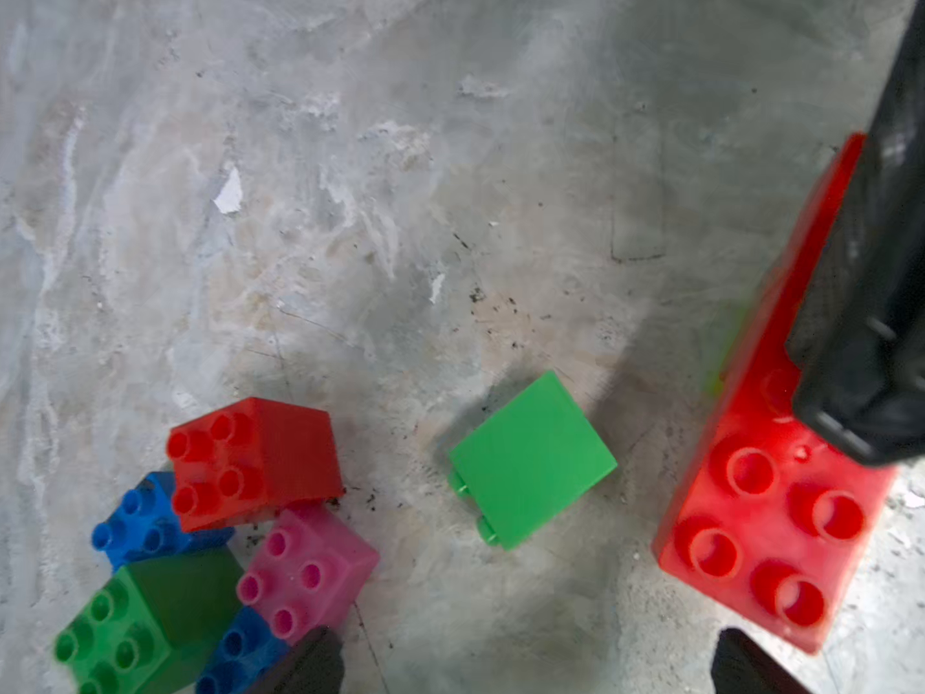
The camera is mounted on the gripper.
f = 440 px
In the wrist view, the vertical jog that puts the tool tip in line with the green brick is 2 cm up.
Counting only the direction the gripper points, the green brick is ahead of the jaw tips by 4 cm.
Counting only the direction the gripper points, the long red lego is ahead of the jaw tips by 1 cm.
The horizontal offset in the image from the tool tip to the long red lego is 5 cm to the right.
